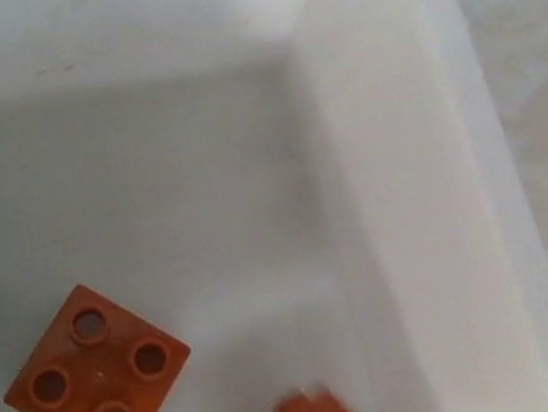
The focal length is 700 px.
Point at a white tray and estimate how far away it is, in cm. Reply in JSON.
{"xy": [179, 83], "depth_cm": 20.3}
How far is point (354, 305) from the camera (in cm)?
19.8
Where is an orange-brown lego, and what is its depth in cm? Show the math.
Pixel: (96, 377)
Opposite edges: (40, 341), (157, 409)
Size in the image = √((157 - 40)² + (409 - 341)²) = 135 px
Real size ≈ 3.1 cm
Depth = focal length · real size / size in the image = 700 · 3.1 / 135 = 16.1 cm
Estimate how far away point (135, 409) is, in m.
0.160
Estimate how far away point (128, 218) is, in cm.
19.1
